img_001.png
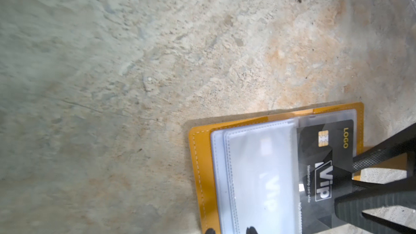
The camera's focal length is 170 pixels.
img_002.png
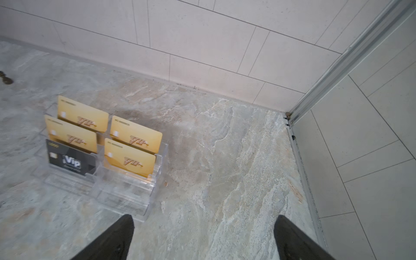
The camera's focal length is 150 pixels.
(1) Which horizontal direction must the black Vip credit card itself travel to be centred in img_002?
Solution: right
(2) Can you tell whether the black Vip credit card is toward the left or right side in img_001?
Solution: right
